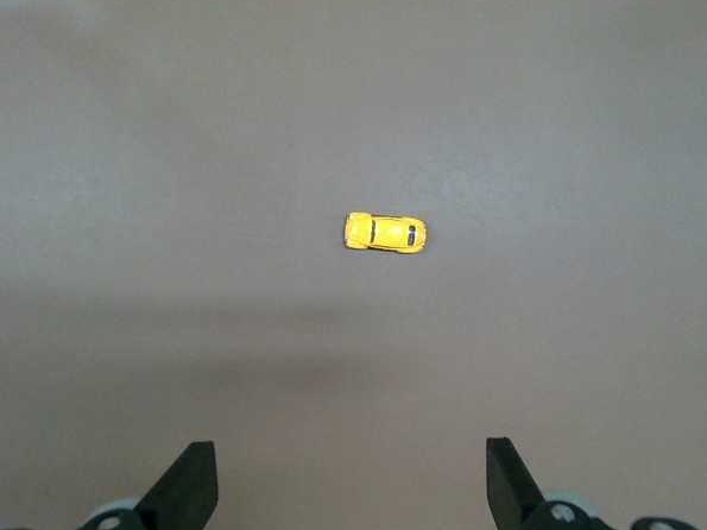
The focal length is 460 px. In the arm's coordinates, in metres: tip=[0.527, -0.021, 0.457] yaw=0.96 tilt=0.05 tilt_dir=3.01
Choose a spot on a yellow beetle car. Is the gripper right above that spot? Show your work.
Yellow beetle car: pixel (368, 232)
Spot straight below the gripper: (379, 297)
Gap right in the image ≈ -0.012 m
Gap up in the image ≈ 0.087 m
Image right, in the arm's axes = (cos(yaw), sin(yaw)) = (cos(0.96), sin(0.96)) = (0.574, 0.819)
Image up, in the arm's axes = (-sin(yaw), cos(yaw)) = (-0.819, 0.574)
Move = gap right × image right + gap up × image up = -0.012 × (0.574, 0.819) + 0.087 × (-0.819, 0.574) = (-0.078, 0.040) m
Target = tip + move = (0.527, -0.021) + (-0.078, 0.040) = (0.449, 0.019) m
Distance to move = √((-0.078)² + 0.040²) = 0.088 m
Lined up (within 0.02 m)? 0.088 ≥ 0.02, so no
